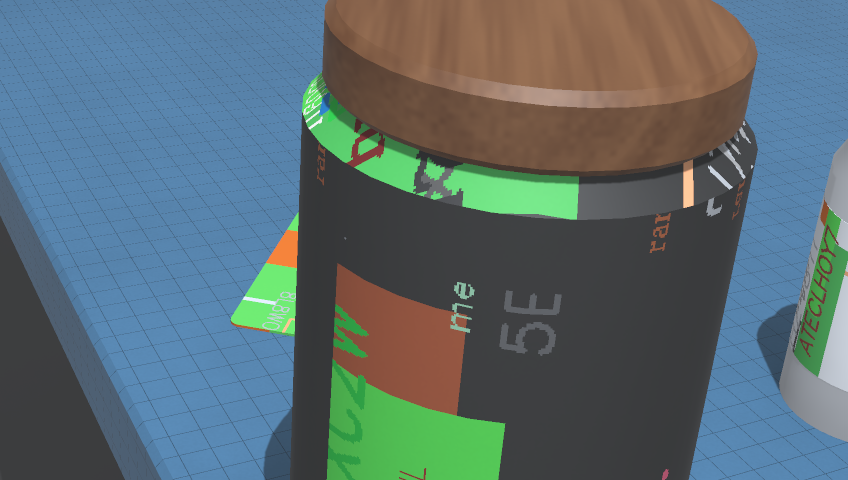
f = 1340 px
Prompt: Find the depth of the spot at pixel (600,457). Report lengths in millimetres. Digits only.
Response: 242

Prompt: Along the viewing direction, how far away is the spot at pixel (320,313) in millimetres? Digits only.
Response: 248

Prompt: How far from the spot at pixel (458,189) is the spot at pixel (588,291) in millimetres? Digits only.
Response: 28

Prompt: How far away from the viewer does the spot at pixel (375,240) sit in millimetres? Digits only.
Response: 229

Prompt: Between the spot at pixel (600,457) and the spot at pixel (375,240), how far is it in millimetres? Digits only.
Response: 57

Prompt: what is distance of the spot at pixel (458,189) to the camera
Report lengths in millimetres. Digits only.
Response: 218

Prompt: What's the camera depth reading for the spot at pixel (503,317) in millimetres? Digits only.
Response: 225

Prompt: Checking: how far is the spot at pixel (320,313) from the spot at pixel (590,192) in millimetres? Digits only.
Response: 59

